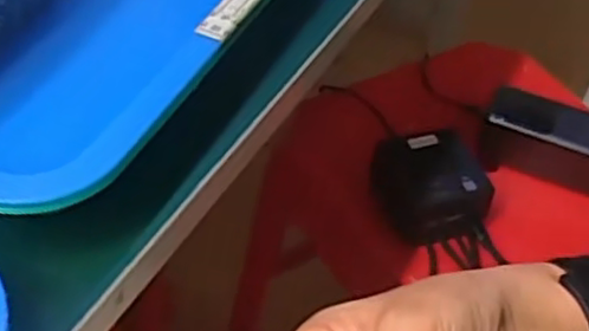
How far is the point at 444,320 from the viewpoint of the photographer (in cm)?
31.0

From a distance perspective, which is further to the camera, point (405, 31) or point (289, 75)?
point (405, 31)

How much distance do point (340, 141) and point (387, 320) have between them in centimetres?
40.7

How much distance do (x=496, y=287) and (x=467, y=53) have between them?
0.465m

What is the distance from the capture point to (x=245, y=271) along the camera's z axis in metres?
1.014

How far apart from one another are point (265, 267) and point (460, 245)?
422 mm

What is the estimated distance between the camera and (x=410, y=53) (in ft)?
4.856

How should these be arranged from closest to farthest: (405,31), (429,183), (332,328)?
1. (332,328)
2. (429,183)
3. (405,31)

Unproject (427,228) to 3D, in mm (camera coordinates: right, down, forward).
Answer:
(103, 49, 622)

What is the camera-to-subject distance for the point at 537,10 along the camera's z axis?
1514 mm

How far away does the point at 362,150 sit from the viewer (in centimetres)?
71.3

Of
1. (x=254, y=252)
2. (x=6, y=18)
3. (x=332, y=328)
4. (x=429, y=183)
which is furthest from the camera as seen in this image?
(x=254, y=252)

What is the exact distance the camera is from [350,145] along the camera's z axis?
28.05 inches

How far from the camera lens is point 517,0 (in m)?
1.481

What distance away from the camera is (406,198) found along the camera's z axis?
0.617 m

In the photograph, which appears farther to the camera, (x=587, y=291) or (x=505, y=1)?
(x=505, y=1)

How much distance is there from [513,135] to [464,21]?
0.850 meters

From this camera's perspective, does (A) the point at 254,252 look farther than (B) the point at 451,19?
No

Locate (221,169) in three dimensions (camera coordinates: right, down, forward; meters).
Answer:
(-0.032, 0.002, 0.349)

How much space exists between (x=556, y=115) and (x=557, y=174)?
0.055 meters

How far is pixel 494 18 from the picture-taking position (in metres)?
1.502

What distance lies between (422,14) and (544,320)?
111.9 centimetres

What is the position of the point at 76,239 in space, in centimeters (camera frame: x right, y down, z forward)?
(-8.2, 2.8, 30.4)
